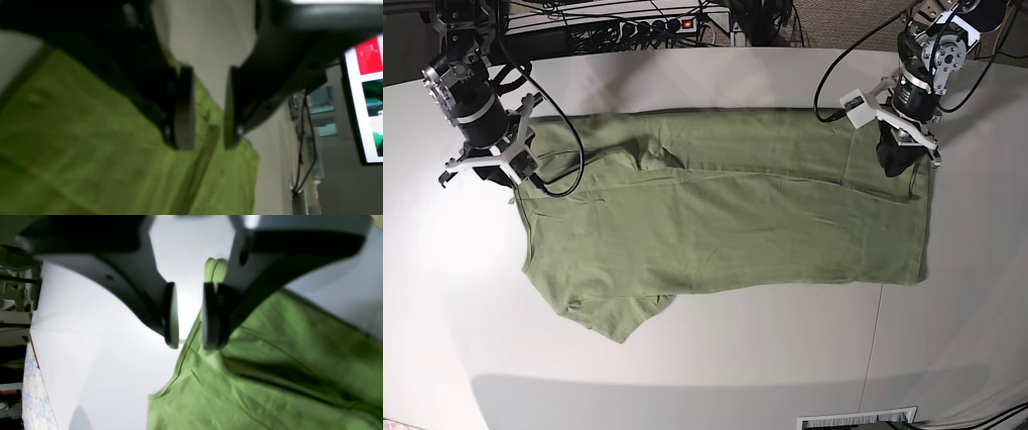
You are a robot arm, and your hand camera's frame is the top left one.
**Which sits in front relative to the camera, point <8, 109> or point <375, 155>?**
Point <8, 109>.

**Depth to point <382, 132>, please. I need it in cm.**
51.8 cm.

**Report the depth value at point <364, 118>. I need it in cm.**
54.1 cm.

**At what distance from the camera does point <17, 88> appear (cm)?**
9.0 cm.

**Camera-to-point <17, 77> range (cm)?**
9.1 cm.

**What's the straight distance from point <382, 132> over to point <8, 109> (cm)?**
73.8 cm.

